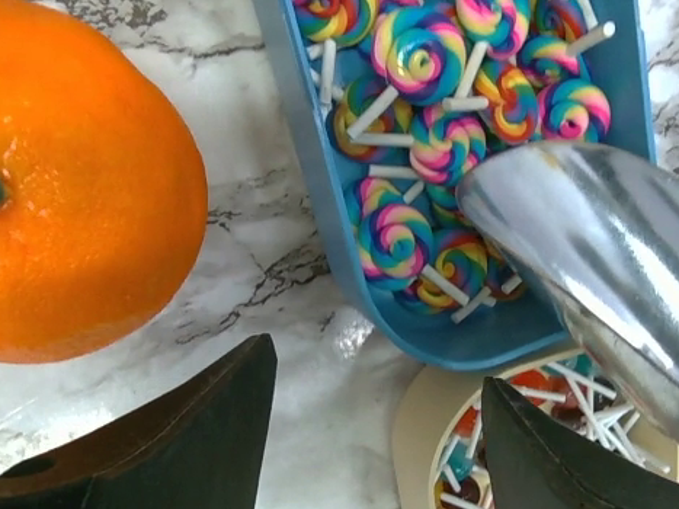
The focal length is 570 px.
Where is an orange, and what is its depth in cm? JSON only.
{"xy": [69, 179], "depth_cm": 10.1}
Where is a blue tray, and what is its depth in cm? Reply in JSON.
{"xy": [499, 335], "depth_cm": 18.4}
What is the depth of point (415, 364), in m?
0.212
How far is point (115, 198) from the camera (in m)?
0.107
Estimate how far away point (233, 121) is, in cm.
17.1
